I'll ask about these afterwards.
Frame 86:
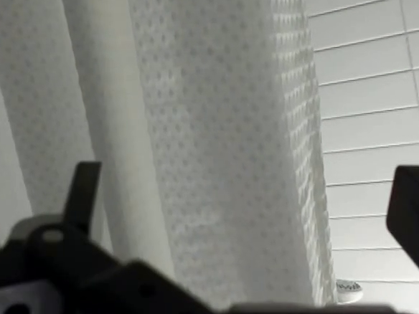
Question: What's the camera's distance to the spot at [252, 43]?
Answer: ~0.238 m

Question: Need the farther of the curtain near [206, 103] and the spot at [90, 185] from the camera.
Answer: the curtain near [206, 103]

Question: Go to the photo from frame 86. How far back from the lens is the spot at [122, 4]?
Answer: ~0.272 m

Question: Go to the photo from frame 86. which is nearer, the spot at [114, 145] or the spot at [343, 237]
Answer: the spot at [114, 145]

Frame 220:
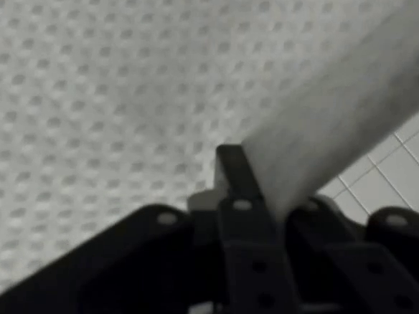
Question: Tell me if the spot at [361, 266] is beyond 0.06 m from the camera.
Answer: yes

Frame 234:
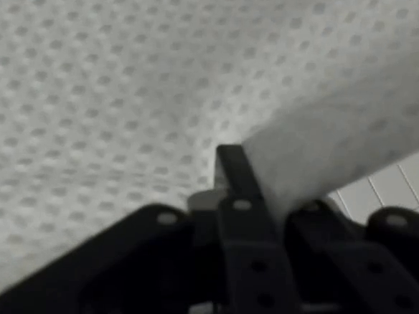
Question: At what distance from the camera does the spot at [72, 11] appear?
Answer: ~0.217 m

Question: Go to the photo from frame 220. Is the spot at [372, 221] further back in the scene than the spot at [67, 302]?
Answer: yes

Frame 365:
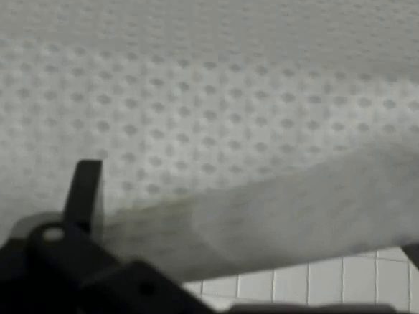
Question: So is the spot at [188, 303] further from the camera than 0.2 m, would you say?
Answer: no

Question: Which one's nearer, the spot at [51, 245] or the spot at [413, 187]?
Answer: the spot at [51, 245]

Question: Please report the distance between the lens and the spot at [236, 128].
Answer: ~0.195 m

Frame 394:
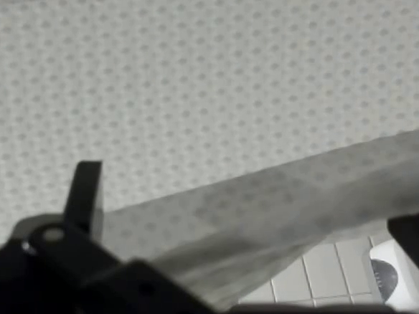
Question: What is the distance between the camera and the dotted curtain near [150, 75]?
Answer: ~0.253 m

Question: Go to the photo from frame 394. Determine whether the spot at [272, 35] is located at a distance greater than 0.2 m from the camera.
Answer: yes

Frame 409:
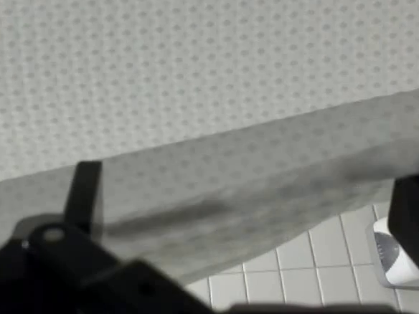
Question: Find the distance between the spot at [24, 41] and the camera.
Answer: ~0.276 m

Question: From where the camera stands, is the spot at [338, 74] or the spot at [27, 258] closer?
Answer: the spot at [27, 258]

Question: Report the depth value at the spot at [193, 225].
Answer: ~0.153 m

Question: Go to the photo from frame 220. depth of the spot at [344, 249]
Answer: ~0.106 m

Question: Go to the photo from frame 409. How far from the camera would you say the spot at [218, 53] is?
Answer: ~0.293 m

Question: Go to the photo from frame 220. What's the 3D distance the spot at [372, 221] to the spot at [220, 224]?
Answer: ~0.036 m

